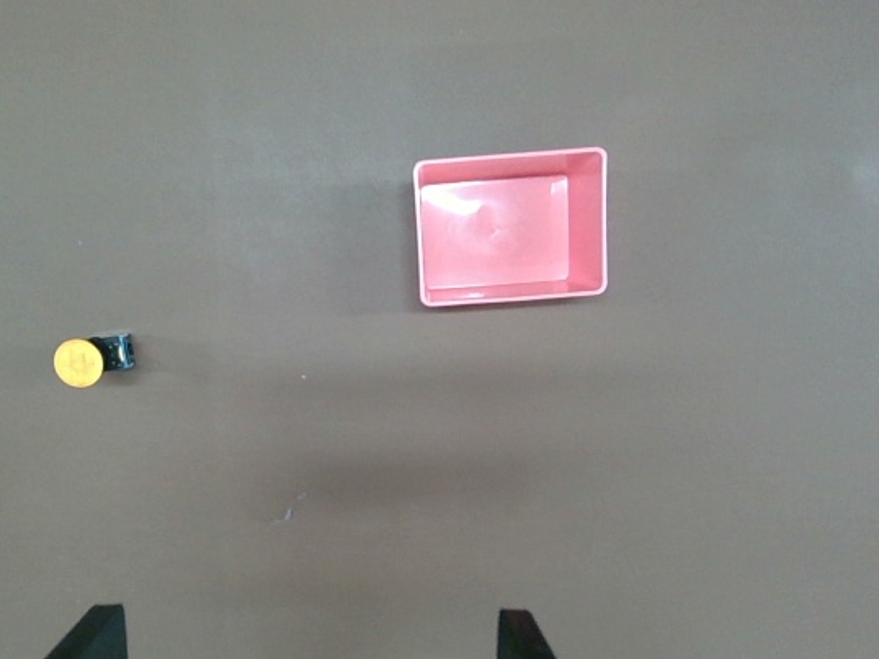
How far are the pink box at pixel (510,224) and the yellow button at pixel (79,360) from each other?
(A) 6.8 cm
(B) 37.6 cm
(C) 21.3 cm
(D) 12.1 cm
(B) 37.6 cm
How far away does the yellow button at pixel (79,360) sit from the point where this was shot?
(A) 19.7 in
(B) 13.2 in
(A) 19.7 in
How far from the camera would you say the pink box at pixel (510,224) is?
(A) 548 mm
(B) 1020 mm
(A) 548 mm
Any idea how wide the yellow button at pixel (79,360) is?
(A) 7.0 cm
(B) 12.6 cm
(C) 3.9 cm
(C) 3.9 cm
